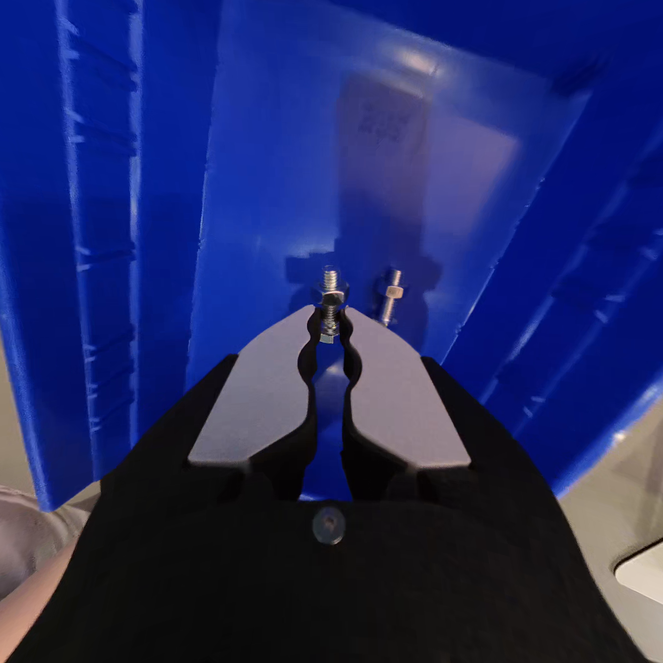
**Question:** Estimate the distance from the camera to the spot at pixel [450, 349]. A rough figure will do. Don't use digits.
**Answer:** nineteen centimetres

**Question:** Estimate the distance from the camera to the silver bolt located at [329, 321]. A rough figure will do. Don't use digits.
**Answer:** fourteen centimetres

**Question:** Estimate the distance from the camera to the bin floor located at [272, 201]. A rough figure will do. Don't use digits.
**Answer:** seventeen centimetres

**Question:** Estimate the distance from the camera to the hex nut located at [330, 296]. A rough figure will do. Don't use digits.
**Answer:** thirteen centimetres

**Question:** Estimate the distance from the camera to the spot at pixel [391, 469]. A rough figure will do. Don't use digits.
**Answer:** seven centimetres

